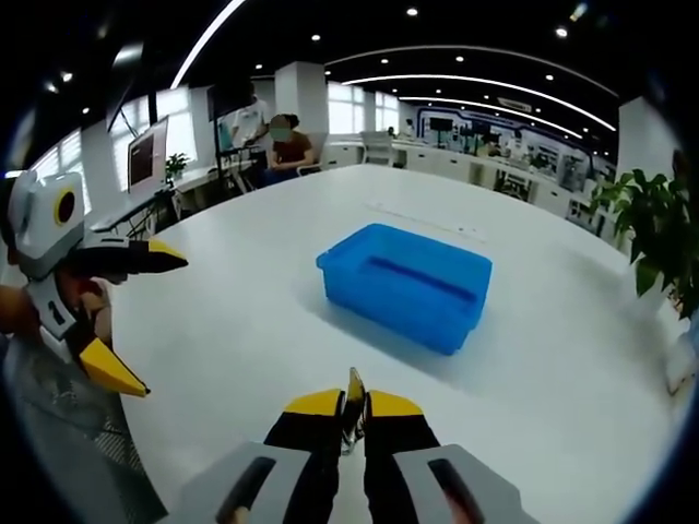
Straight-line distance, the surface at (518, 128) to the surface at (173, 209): 6.00 m.
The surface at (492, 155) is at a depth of 3.70 m.
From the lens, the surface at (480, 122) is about 3.33 m away.
